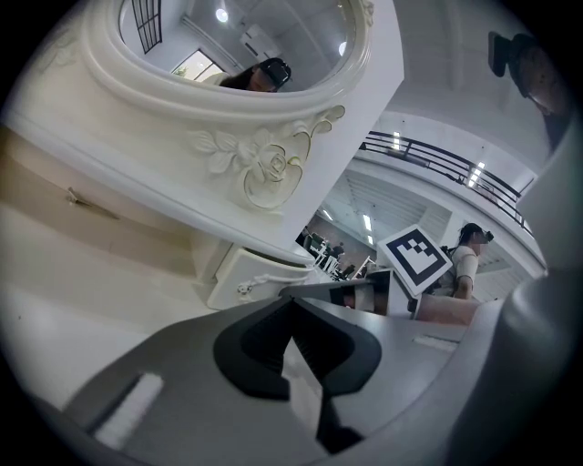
Q: What is the depth value of pixel x=400, y=193? I need it in meters. Digits only.
A: 2.014
Q: Out of pixel x=407, y=188 and pixel x=337, y=221, which is closer in?
A: pixel x=407, y=188
Q: Which one is more in the foreground, pixel x=362, y=137 or pixel x=400, y=268?
A: pixel x=400, y=268
Q: Depth reading at pixel x=205, y=323? I need it in meters. Digits only.
A: 0.060
Q: Please report the distance between the lens and pixel x=379, y=336. I need it in meters. Digits only.
A: 0.050
Q: Estimate the real-world distance between pixel x=400, y=268 and pixel x=407, y=188. I need it in meters. Digits only.
A: 2.546
